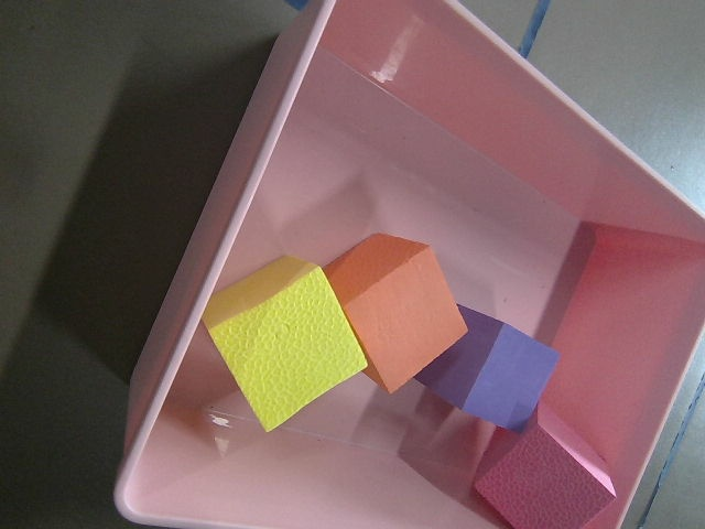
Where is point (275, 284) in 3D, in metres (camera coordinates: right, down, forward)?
(-0.039, 0.009, 0.259)

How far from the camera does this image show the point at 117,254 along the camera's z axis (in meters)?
0.266

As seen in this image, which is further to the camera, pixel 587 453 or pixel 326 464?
pixel 587 453

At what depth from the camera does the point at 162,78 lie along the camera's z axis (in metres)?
0.261

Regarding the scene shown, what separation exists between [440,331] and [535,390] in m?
0.096

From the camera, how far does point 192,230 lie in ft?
0.921

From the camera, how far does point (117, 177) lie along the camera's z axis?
10.23 inches

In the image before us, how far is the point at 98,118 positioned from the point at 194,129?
0.046 meters

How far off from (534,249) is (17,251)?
13.41 inches

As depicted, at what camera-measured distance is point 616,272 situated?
408 millimetres

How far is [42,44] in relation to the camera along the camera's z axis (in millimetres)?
236

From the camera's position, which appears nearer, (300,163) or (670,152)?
(300,163)

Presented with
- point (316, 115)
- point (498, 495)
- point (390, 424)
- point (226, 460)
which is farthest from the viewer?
point (390, 424)

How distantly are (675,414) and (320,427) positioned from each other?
0.423 m

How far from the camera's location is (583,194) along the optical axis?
361mm

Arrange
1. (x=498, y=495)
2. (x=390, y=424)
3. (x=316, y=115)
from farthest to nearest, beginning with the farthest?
(x=390, y=424), (x=498, y=495), (x=316, y=115)

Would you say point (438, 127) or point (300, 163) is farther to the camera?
point (438, 127)

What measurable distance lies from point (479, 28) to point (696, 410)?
1.770ft

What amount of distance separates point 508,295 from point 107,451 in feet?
0.957

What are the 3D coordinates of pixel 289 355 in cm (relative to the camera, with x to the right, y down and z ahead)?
(-3.1, 4.3, 25.2)

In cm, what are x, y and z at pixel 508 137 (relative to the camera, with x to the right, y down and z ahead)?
(9.6, -8.0, 31.7)

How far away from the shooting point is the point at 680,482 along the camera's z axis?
0.577 meters

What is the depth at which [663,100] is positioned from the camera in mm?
439
